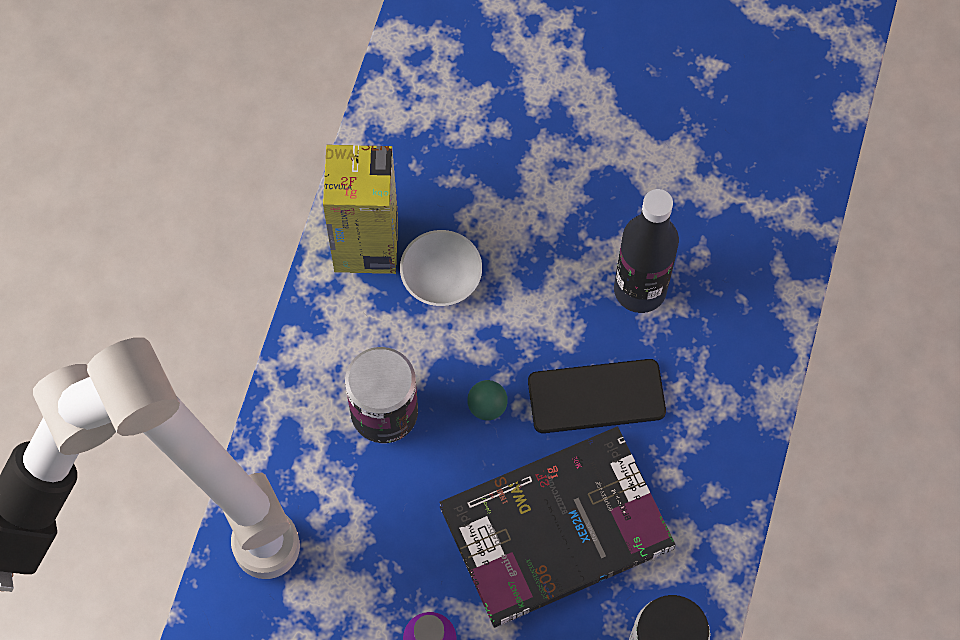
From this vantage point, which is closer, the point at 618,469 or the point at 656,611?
the point at 656,611

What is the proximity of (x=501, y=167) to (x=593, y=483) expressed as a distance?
1.299 feet

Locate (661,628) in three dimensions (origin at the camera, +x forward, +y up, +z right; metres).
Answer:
(1.976, -0.304, 0.179)

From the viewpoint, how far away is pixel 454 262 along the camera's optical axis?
2.257m

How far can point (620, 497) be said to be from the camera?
2.142 m

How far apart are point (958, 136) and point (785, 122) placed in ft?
3.591

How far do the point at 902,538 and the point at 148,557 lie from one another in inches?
45.48

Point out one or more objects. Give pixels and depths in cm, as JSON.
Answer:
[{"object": "bowl", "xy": [441, 268], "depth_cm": 225.4}, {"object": "box", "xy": [361, 208], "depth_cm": 209.1}]

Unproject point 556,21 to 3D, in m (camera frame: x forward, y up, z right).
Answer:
(2.374, 0.353, 0.091)

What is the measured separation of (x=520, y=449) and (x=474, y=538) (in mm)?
118

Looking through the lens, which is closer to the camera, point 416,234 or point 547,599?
point 547,599

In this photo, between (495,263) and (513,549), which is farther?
(495,263)

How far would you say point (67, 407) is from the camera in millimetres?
1663

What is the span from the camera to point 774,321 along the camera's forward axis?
223.7cm

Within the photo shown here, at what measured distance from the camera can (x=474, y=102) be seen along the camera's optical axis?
233.5cm

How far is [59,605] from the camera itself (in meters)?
3.035

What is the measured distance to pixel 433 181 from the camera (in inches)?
90.47

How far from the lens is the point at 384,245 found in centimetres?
218.1
